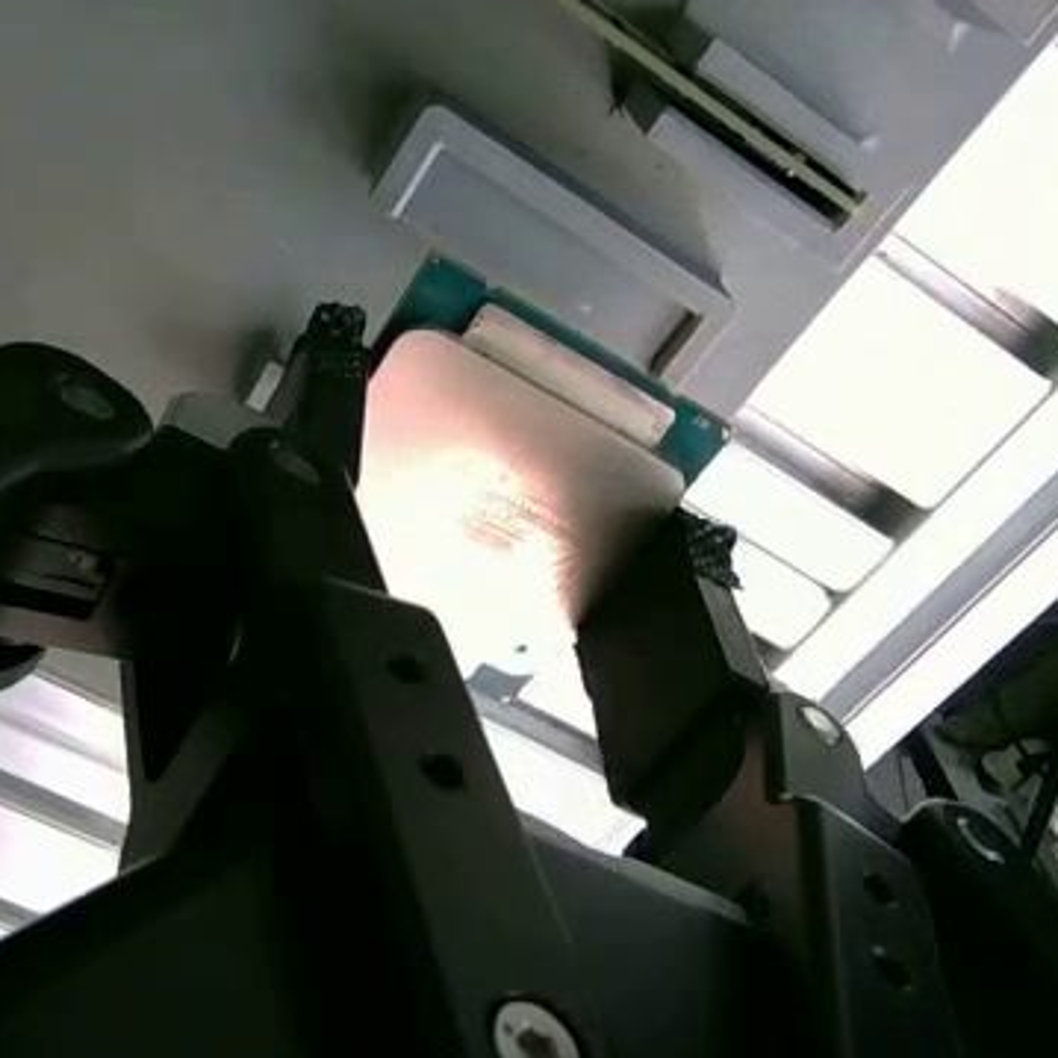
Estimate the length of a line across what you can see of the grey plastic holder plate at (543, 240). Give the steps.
Real size ≈ 5.7 cm
Opposite edges: (399, 149), (708, 344)
Size in pixels = √((708 − 399)² + (344 − 149)²) = 365 px
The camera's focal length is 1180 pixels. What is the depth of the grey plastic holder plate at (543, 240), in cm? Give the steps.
Distance from the camera = focal length × real size / size in pixels = 1180 × 5.7 / 365 = 18.4 cm
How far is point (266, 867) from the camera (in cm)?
7.6
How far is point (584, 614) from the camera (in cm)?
15.6
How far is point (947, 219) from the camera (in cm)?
19.3
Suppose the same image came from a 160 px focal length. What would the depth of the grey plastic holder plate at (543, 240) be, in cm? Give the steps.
Distance from the camera = focal length × real size / size in pixels = 160 × 5.7 / 365 = 2.5 cm
